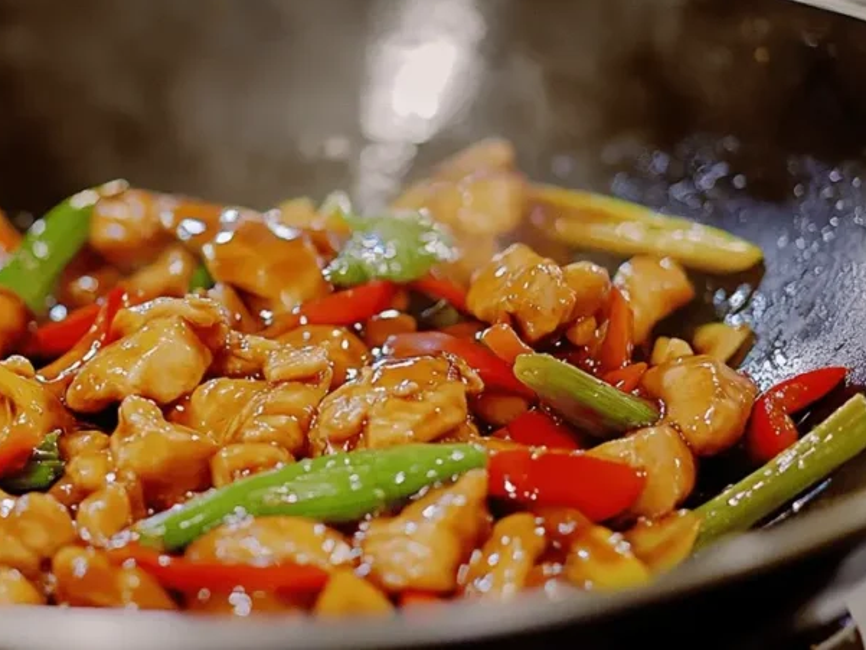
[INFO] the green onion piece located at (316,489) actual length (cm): 6.6
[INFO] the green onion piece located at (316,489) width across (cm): 1.2
